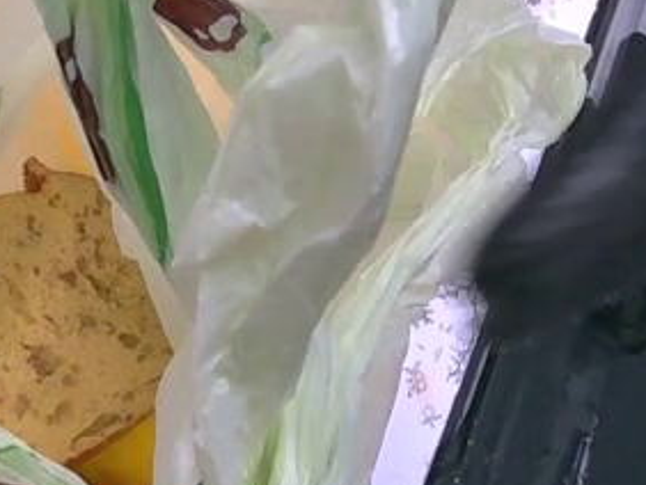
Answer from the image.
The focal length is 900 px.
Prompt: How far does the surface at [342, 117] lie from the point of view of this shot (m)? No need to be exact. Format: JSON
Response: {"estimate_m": 0.09}

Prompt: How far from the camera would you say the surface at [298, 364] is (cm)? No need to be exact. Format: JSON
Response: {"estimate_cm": 10}

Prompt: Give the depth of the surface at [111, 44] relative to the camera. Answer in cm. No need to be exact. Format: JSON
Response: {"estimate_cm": 13}

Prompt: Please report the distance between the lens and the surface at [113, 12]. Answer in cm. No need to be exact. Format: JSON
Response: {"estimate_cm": 12}

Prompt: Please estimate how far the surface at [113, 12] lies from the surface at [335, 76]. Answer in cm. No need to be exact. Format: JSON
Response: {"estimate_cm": 5}

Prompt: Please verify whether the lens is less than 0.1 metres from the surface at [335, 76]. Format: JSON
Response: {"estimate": true}

